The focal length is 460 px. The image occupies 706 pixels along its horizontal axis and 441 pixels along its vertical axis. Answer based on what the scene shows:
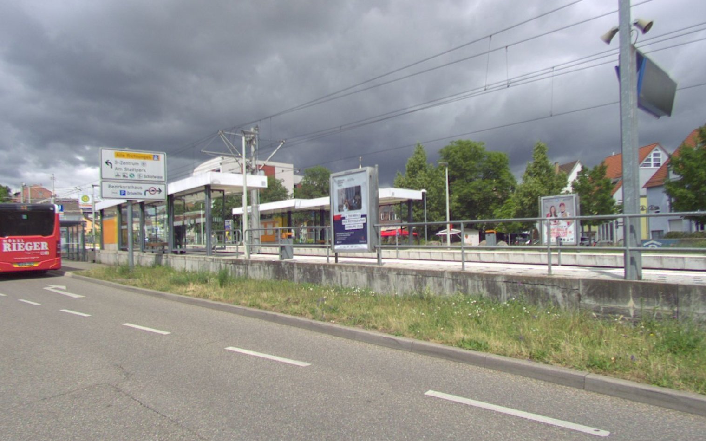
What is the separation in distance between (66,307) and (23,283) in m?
9.29

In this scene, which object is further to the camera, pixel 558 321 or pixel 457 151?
pixel 457 151

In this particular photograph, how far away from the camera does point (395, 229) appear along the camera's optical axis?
9.76m

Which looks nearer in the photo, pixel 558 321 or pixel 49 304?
pixel 558 321

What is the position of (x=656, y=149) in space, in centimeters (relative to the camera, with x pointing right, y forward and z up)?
(3827, 6037, 869)

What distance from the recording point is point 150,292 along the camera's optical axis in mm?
12814

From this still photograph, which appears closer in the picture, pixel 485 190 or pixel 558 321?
pixel 558 321

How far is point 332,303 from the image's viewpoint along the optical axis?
9.05m

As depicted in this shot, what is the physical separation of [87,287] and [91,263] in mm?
12570

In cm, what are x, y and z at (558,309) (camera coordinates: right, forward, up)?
(307, 702, -131)

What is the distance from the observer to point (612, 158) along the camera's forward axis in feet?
225

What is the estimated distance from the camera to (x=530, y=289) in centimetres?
743

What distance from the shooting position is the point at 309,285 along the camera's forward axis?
11628mm

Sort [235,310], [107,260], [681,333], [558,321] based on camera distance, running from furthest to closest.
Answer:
1. [107,260]
2. [235,310]
3. [558,321]
4. [681,333]

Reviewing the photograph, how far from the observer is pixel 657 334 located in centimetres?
594

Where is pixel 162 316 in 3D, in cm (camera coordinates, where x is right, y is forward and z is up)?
(-395, 941, -193)

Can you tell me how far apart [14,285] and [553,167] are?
2736 cm

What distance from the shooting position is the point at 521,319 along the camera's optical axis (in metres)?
6.65

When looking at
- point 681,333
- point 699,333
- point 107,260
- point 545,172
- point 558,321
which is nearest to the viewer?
point 681,333

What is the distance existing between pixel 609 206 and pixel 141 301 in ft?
135

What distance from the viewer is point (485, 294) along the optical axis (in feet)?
26.0

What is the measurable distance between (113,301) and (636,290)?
11704 mm

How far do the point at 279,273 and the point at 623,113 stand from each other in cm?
875
